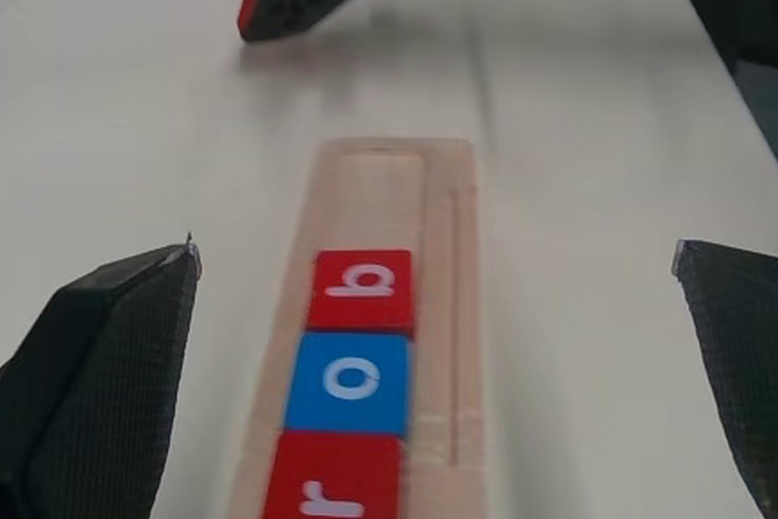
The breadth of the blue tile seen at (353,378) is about 3.0 cm.
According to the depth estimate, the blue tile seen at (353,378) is 18.4 cm from the camera.
